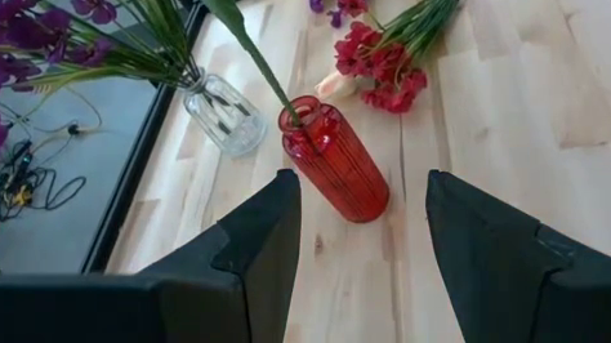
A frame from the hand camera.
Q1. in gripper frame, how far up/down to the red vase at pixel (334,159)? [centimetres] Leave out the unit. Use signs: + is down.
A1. 8.3

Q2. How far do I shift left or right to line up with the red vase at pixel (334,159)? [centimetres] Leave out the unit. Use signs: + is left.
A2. 0.5

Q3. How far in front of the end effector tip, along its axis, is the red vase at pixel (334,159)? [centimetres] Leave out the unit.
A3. 18.8

